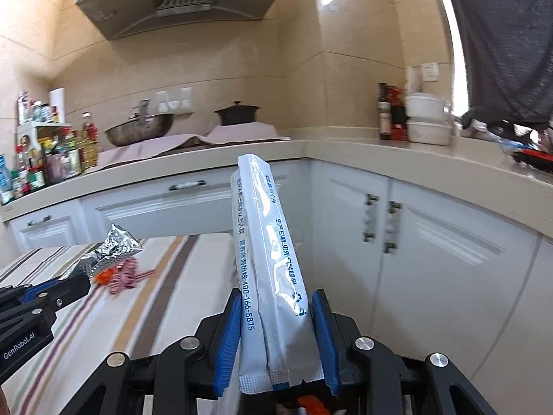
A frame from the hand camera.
Can you estimate how wide the long white packet seen at [290, 341] actually is, in cm? Roughly is fine. -> About 2 cm across.
